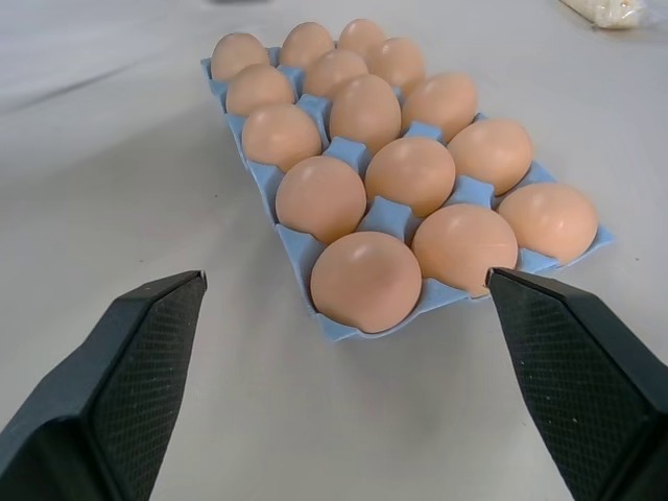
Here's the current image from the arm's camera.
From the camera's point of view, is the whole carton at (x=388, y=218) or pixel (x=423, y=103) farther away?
pixel (x=423, y=103)

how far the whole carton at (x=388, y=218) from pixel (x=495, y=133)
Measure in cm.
around 8.0 cm

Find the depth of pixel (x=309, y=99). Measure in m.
around 0.249 m

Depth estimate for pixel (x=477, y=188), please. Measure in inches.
around 8.1 in

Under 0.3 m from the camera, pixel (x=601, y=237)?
yes

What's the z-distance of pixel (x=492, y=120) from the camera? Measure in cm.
around 22.2 cm

